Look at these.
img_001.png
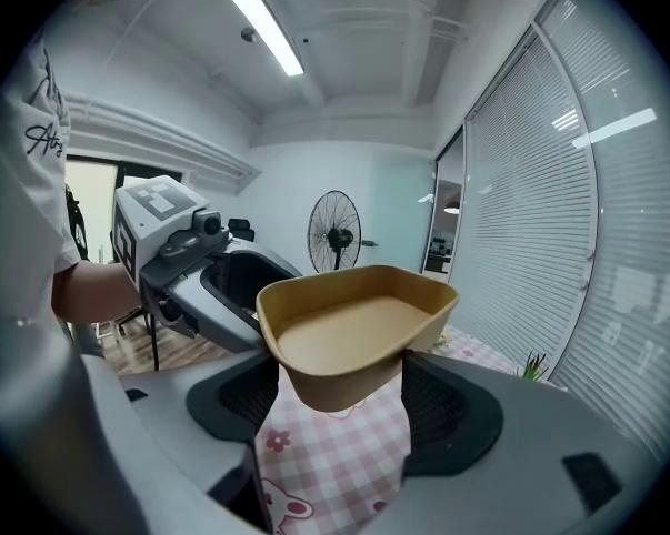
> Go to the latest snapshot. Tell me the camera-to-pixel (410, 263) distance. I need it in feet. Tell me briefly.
The camera is 7.3 feet from pixel (410, 263).
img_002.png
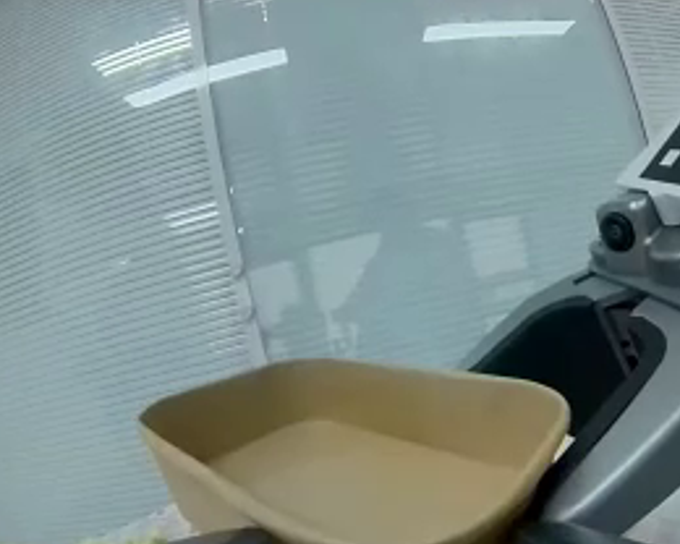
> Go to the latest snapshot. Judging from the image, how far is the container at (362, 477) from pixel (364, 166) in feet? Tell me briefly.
The distance is about 2.7 feet.
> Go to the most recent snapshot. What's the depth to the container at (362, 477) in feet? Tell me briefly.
Close to 0.4 feet.
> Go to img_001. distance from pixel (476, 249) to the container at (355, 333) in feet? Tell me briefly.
Best guess: 4.3 feet.
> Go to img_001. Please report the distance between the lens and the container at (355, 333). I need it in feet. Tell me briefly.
Approximately 0.4 feet.
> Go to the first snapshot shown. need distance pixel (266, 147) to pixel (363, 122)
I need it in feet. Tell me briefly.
approx 5.4 feet
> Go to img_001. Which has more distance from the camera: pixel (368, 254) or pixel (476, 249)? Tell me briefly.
The more distant is pixel (368, 254).
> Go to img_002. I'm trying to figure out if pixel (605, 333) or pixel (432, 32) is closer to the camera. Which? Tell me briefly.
The closer one is pixel (605, 333).
